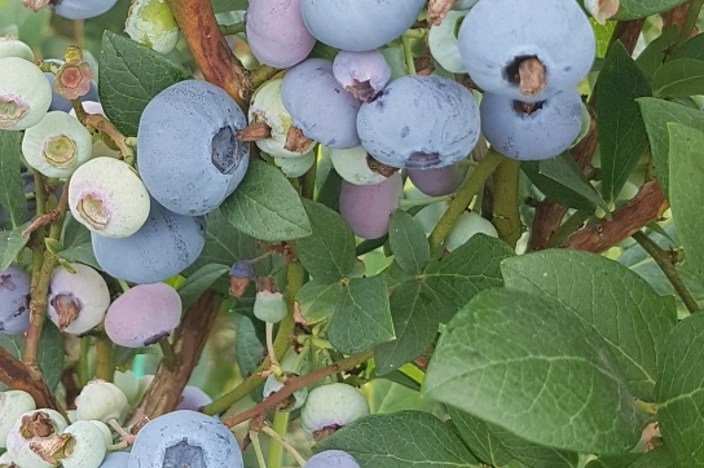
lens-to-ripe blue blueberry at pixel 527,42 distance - 17.8 cm
